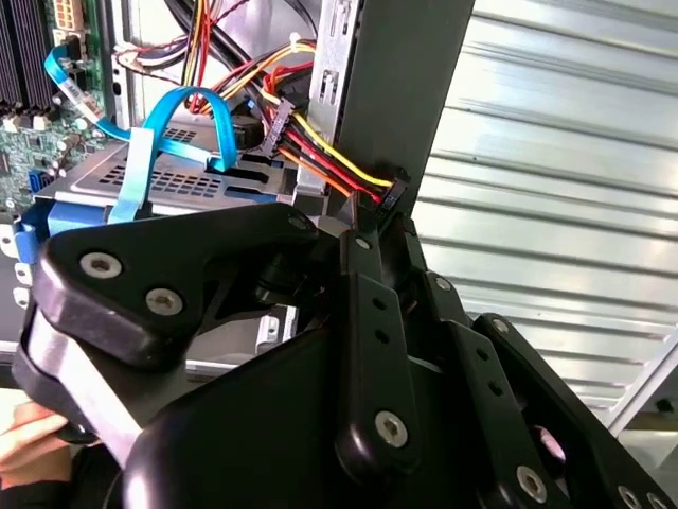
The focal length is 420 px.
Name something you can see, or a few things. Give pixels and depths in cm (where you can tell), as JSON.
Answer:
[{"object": "blue ribbon cable", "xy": [225, 136]}, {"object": "small black plug", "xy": [393, 197], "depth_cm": 15.4}]

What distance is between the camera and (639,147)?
347 mm

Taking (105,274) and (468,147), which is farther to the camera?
(468,147)

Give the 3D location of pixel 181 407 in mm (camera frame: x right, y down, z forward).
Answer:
(-23, 23, 61)

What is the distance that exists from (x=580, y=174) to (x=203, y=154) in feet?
1.014

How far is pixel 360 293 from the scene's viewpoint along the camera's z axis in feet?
0.308

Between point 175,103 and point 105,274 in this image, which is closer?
point 105,274

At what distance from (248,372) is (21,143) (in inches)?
13.21

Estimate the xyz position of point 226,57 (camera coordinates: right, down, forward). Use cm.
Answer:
(-6.4, -11.3, 24.1)

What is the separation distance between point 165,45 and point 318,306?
24.8cm

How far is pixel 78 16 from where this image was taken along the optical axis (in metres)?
0.262

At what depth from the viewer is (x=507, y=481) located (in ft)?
0.214

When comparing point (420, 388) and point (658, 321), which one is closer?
point (420, 388)

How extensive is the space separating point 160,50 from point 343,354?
27.0 cm

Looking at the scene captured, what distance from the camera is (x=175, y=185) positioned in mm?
222

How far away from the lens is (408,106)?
15.3 cm

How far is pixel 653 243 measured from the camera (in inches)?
15.73

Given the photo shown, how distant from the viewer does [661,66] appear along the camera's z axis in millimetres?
313
